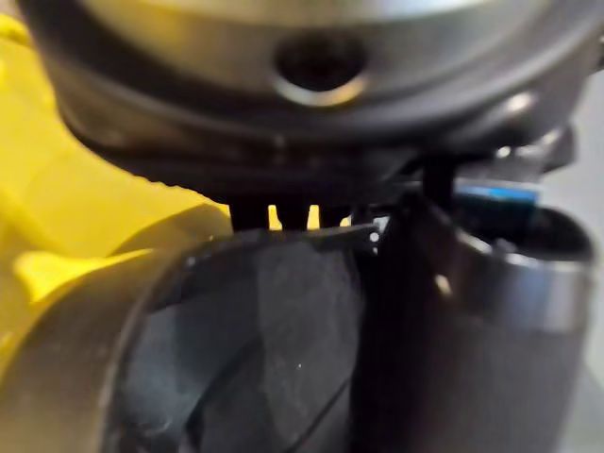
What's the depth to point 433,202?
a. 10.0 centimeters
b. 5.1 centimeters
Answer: b
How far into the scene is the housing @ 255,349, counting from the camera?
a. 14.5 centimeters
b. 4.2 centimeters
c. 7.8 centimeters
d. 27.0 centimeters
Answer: c
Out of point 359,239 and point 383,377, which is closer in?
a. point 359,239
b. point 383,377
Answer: b
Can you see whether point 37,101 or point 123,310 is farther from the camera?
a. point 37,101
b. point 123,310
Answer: a
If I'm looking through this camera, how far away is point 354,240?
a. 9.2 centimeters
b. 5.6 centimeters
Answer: a
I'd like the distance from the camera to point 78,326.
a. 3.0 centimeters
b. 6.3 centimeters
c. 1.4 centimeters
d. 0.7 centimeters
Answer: b
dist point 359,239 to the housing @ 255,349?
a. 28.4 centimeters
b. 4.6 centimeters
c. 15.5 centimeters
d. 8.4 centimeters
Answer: b
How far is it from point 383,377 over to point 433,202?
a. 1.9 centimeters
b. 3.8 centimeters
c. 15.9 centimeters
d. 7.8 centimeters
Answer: b
